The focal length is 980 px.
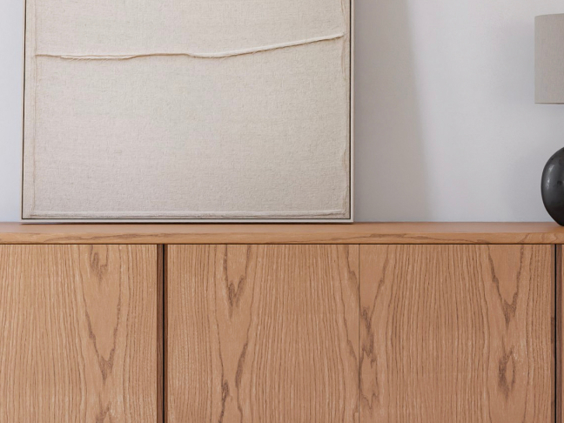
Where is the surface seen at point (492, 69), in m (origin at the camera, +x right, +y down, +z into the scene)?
(0.59, -0.40, 2.72)

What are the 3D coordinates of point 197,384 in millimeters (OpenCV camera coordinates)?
(-201, 417, 2492)

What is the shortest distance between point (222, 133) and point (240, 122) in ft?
0.19

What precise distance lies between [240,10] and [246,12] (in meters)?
0.02

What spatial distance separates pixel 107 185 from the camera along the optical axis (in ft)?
9.09

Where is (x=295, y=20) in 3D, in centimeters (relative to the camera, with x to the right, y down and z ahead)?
(4, -53, 268)

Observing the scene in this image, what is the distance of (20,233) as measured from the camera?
2.51 meters

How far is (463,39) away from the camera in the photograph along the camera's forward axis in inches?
107

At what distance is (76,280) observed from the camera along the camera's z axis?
2.51 meters

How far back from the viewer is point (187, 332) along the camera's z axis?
2.49 m

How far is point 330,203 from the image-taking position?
270cm

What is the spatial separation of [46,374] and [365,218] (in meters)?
0.93

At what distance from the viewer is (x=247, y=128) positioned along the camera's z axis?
2.71 m

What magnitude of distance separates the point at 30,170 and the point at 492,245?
128cm

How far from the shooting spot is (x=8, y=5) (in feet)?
9.39

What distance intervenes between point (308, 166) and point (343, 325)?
0.49 m

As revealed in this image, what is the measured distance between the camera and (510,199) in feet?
9.02

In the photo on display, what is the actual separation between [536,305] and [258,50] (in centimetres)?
101
